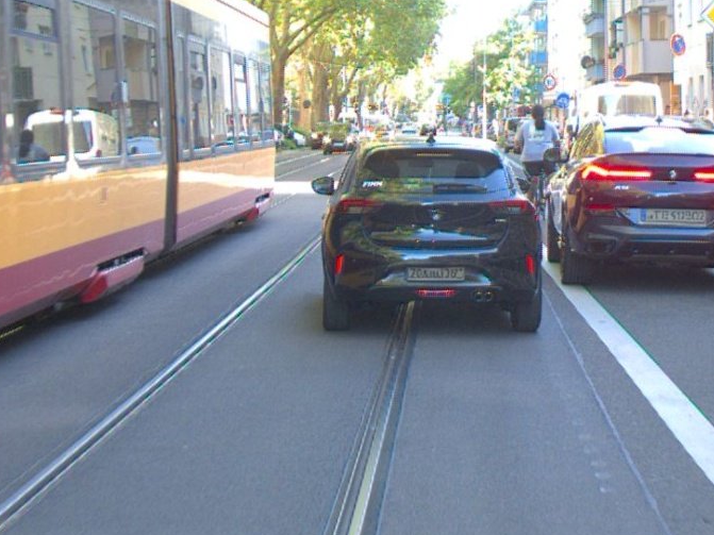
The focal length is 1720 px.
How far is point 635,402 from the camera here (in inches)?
392

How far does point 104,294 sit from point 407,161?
312cm

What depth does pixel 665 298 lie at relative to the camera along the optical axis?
16193 millimetres

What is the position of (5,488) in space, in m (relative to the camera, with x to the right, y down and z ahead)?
(-1.52, 0.91, 7.70)

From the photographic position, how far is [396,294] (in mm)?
12603

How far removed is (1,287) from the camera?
11.0 m

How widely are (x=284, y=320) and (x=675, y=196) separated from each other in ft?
14.6

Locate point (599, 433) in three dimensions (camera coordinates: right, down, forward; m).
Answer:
(1.25, 0.82, 8.90)

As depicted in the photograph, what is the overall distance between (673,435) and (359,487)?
2045 millimetres

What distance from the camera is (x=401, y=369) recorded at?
1109cm

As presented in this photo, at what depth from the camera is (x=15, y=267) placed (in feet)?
36.9

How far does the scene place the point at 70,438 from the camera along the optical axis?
347 inches

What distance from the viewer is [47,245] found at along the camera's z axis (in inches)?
478

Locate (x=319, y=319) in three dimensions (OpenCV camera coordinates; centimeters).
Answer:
(-29, 40, 1400)

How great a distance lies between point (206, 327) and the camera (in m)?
13.8
